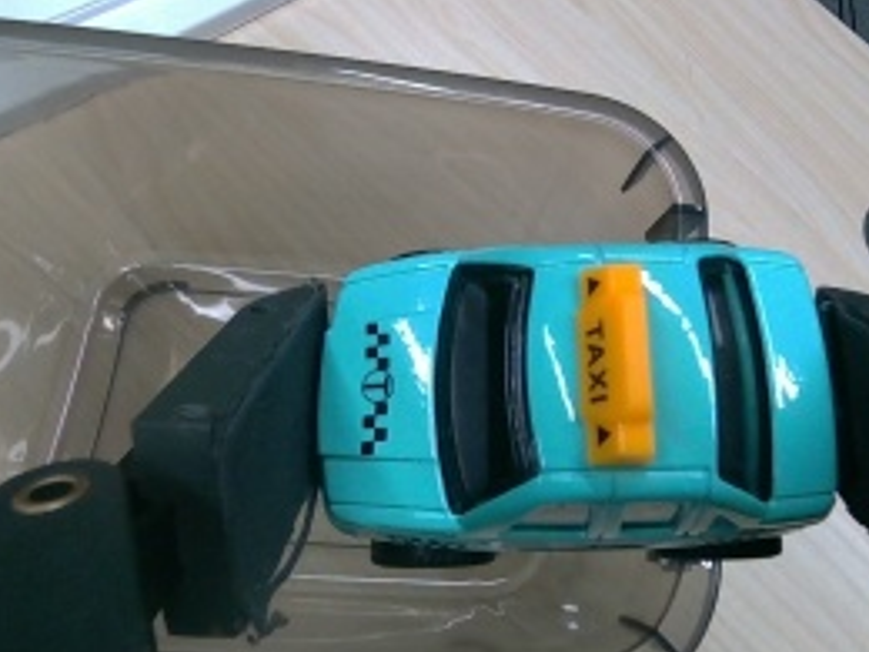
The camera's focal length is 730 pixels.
Operator: How wide does the toy taxi at (576,382) measure in centimetres? Tell me briefly.
Robot: Close to 3.4cm.
Operator: What would the toy taxi at (576,382) measure tip to tip in centimetres? Tell me briefly.
Robot: 5.8cm or so.
Operator: Depth of the toy taxi at (576,382) from the viewer in centimetres? Tell me briefly.
Robot: Roughly 7.8cm from the viewpoint.
